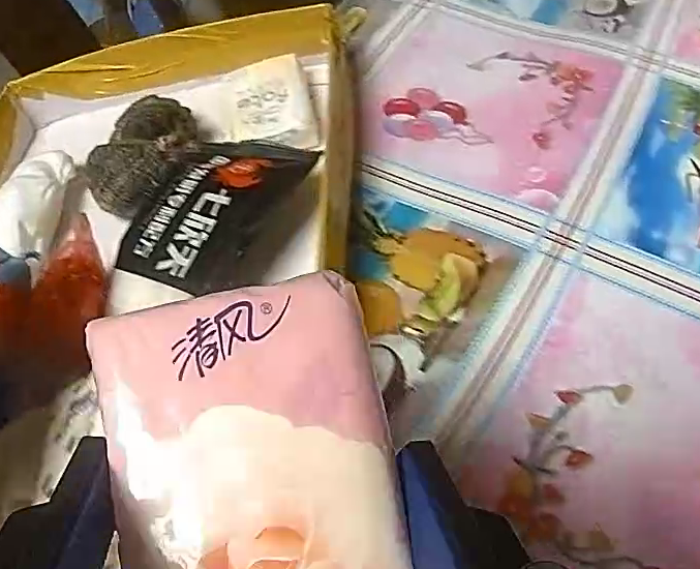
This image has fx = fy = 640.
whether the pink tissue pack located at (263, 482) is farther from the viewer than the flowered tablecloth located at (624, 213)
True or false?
false

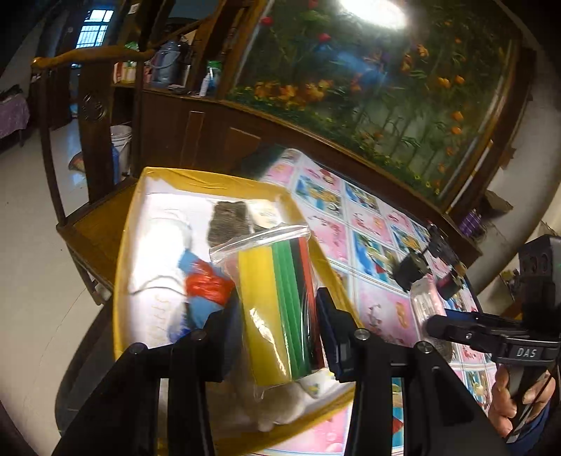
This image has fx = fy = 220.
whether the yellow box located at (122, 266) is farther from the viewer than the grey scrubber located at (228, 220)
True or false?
false

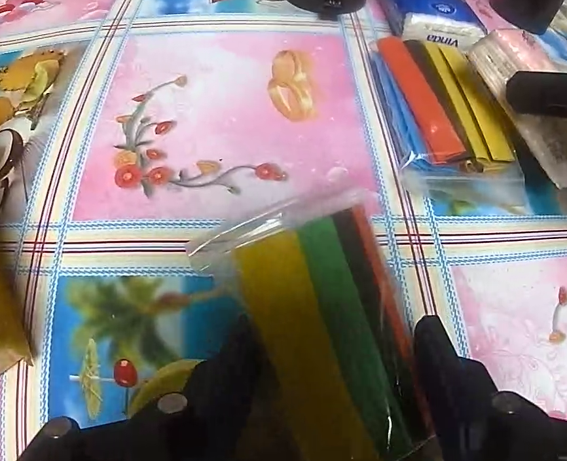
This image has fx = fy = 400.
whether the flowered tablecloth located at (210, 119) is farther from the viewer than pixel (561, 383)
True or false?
true

